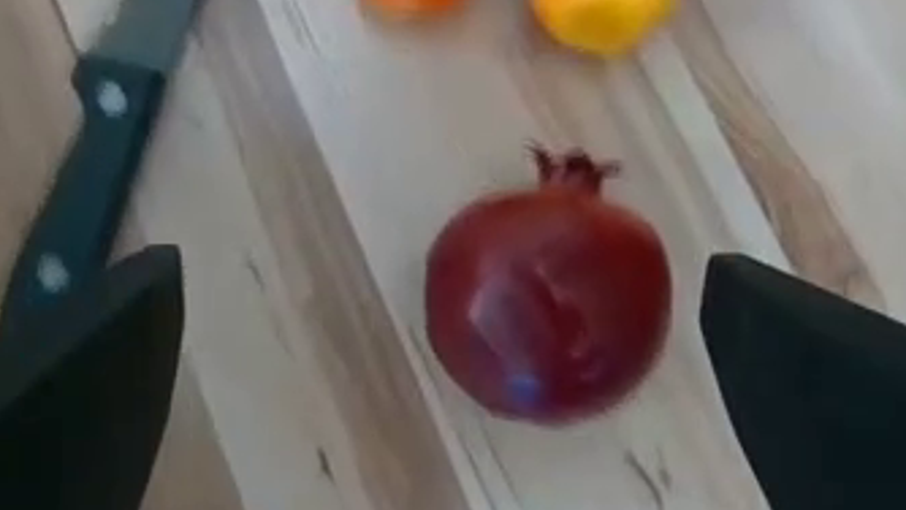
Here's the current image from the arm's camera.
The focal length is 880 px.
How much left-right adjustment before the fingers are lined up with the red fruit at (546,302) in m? 0.021 m right.
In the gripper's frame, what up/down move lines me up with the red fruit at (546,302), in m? 0.023 m down.
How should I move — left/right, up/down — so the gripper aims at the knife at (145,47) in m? 0.063 m left, 0.010 m up.
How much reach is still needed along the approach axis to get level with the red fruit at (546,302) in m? 0.042 m.
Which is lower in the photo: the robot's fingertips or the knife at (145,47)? The robot's fingertips.
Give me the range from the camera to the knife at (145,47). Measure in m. 0.202 m.
